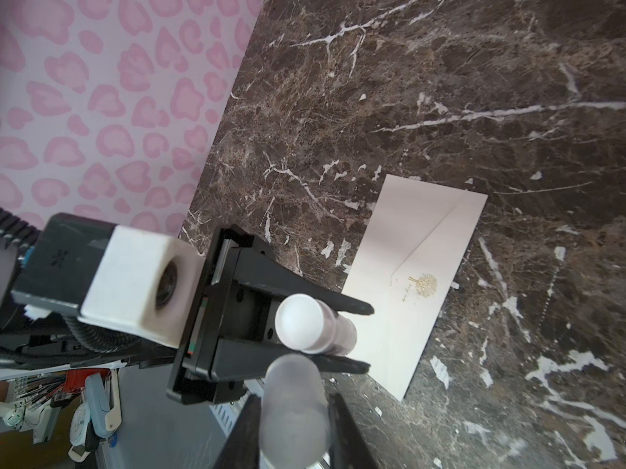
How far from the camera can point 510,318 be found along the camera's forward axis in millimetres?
253

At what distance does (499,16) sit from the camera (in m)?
0.30

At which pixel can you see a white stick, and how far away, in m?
(301, 320), 0.119 m

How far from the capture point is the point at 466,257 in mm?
281

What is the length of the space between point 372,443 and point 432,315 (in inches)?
5.94

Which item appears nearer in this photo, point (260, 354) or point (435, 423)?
point (260, 354)

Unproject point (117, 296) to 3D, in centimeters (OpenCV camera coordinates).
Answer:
(-6.3, 1.8, 7.9)

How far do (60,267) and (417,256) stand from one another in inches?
11.84

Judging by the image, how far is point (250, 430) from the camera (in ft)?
0.23

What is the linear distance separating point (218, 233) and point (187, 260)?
0.07 meters

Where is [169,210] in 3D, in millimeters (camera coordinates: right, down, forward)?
(-386, -59, 677)

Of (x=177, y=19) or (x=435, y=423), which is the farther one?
(x=177, y=19)

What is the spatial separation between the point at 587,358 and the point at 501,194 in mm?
141

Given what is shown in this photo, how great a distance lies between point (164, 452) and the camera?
506mm

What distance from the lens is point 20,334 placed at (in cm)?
12.3

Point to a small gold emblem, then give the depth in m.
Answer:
(423, 284), 0.297 m

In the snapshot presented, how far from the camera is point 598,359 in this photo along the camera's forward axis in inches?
8.67

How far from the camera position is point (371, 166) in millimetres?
362

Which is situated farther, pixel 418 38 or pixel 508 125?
pixel 418 38

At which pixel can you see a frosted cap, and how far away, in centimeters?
[293,405], 8.6 centimeters
